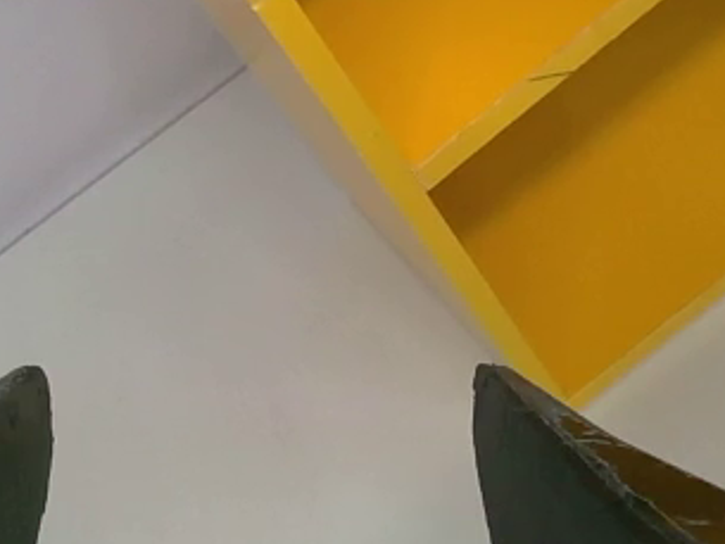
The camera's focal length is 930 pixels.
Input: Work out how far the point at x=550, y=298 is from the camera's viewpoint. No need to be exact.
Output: About 503 millimetres from the camera.
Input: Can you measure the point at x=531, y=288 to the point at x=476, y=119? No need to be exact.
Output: My estimate is 191 millimetres.
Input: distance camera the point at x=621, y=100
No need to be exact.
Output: About 560 millimetres.
